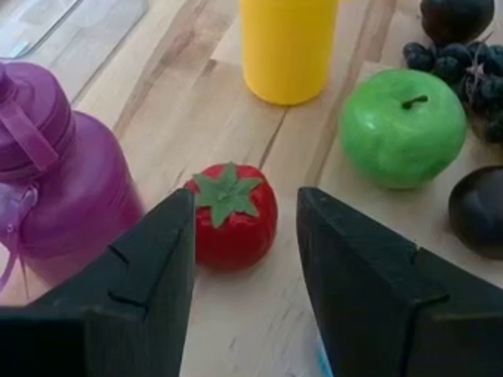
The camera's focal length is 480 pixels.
- Which way, closer to the camera or farther from it, must the purple bottle be carried to arrive at the green apple?
A: closer
B: farther
- B
- Which horizontal direction does the purple bottle take toward the green apple in this image, right or left?
A: left
B: right
- B
- Is the green apple too wide for the robot's fingers, which open to 4 cm?
A: Yes
B: No
- A
